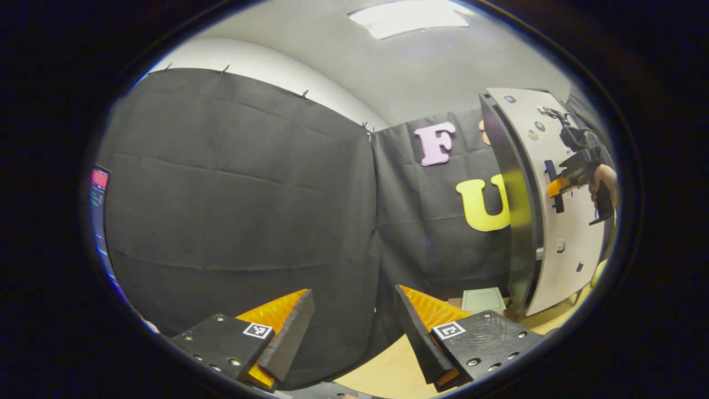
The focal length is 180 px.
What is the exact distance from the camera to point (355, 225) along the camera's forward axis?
1.00 metres

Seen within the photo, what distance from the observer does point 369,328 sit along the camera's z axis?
837mm

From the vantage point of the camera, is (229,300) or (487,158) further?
(487,158)

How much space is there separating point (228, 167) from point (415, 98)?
103.68 inches

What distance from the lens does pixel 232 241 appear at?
485 mm

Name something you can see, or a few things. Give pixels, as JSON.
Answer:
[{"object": "handle", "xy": [550, 170]}]

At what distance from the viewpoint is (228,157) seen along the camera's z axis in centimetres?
52.8

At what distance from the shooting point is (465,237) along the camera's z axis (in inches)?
32.45

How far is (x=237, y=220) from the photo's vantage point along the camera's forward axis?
519 mm

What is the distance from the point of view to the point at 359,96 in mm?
2184

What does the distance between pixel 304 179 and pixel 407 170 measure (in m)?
0.70

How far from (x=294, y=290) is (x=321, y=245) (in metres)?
0.27

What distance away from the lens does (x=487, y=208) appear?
2.520 ft

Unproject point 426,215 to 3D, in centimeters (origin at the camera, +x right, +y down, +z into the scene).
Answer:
(44.6, 9.5, 100.1)

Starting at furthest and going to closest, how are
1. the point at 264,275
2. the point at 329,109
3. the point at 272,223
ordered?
the point at 329,109 > the point at 272,223 > the point at 264,275

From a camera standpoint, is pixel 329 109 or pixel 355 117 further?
pixel 355 117

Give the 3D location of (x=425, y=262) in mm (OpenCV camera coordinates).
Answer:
(433, 412, 934)

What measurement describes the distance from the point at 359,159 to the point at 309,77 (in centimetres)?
131.9
